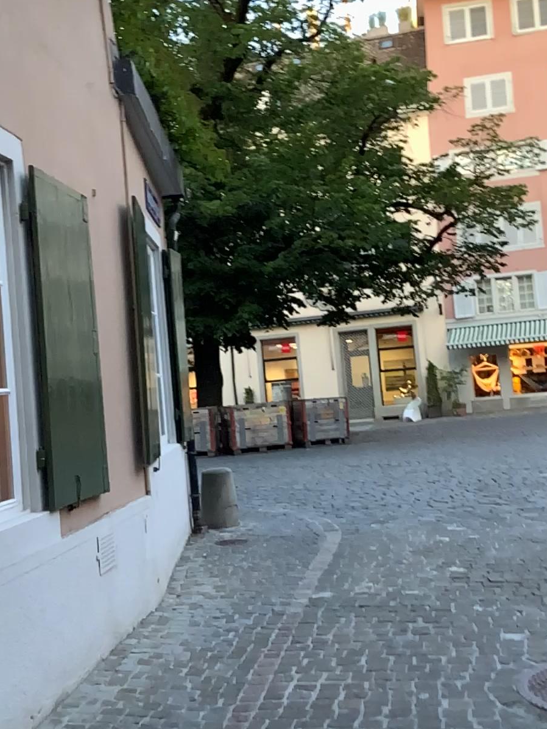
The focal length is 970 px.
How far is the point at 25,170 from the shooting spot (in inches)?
165

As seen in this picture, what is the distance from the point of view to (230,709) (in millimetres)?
3867

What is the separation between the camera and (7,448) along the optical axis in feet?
12.9

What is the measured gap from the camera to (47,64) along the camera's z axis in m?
4.66

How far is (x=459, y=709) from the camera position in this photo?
3.67 meters

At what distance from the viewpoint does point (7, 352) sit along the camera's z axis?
3.99 metres

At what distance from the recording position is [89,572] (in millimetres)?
4580

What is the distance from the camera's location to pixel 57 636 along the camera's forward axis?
13.6 ft

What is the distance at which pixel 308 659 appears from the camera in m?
4.40
